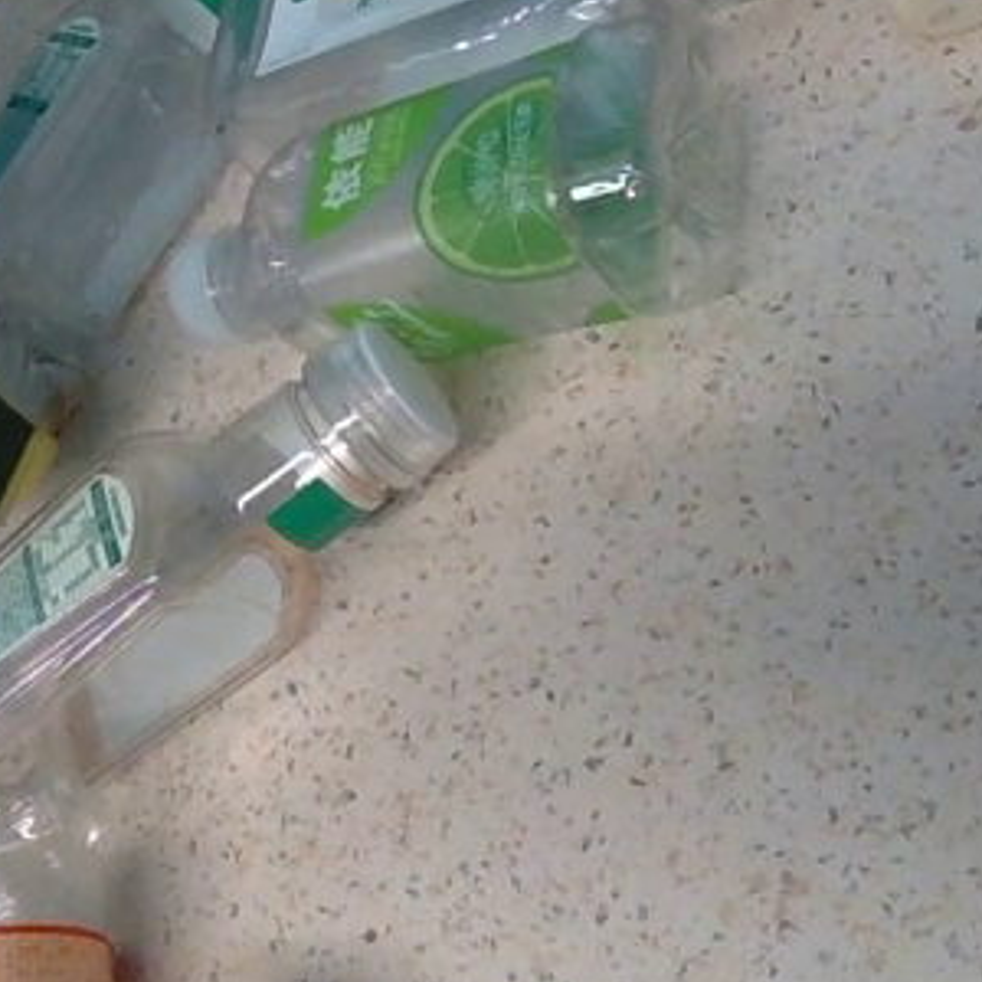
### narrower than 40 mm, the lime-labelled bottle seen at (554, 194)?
nope

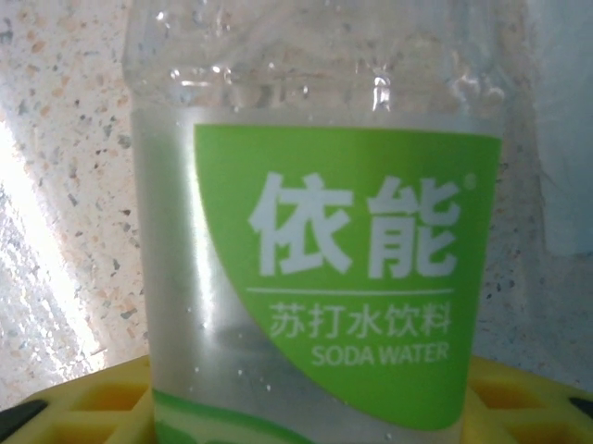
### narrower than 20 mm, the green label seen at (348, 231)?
nope

